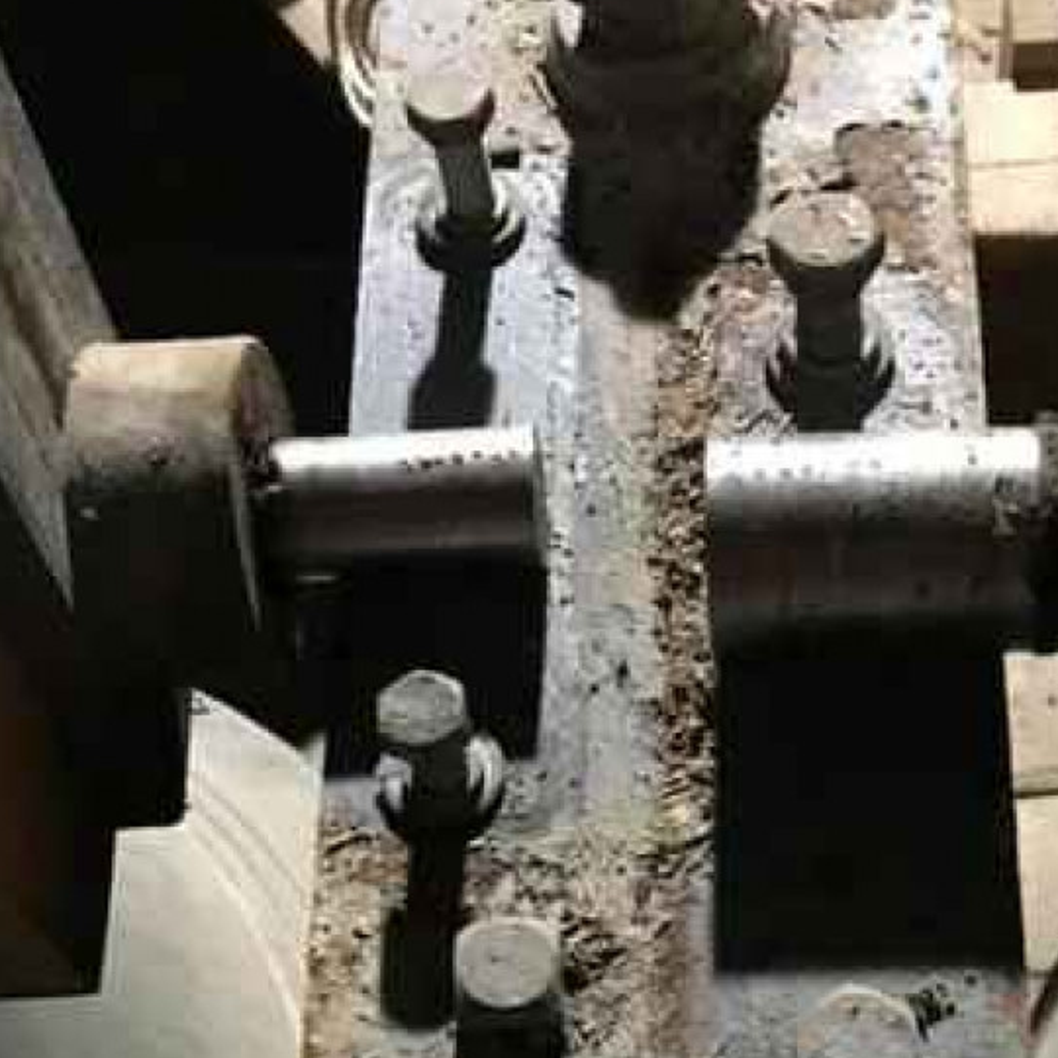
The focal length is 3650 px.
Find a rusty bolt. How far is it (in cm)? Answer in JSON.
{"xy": [827, 310], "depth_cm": 97.9}
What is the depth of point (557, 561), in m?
0.987
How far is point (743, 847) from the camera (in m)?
0.949
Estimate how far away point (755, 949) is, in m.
0.936
